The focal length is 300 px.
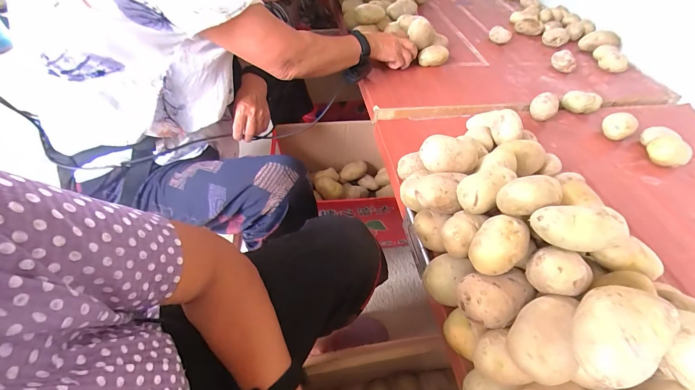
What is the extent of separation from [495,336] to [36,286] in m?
0.356

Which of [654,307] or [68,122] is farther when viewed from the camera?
[68,122]

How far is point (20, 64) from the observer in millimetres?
441

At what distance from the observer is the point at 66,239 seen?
7.65 inches

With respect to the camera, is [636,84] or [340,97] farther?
[340,97]

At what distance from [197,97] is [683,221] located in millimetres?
864

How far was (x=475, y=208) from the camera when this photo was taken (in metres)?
0.349

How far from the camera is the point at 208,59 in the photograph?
1.729ft

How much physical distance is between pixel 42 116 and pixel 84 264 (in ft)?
1.448

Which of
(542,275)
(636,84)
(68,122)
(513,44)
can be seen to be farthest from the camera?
(513,44)

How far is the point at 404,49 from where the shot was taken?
0.695 metres

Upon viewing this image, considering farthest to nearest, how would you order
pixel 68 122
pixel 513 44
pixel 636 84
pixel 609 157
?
pixel 513 44, pixel 636 84, pixel 609 157, pixel 68 122

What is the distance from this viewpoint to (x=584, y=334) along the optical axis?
0.232 meters

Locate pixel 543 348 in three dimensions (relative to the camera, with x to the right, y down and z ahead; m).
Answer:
(0.165, 0.129, 0.255)

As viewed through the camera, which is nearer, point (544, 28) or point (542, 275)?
point (542, 275)

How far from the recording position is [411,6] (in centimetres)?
81.2

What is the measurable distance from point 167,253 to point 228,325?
0.103 metres

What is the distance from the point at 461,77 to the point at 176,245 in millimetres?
731

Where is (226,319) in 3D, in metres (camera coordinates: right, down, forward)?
(-0.125, 0.128, 0.314)

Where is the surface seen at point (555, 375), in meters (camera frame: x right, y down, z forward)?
(0.170, 0.147, 0.248)

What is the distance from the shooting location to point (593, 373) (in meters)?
0.221

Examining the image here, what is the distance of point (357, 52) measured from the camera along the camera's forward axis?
60.5 cm

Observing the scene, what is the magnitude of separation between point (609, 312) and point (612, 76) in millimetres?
827
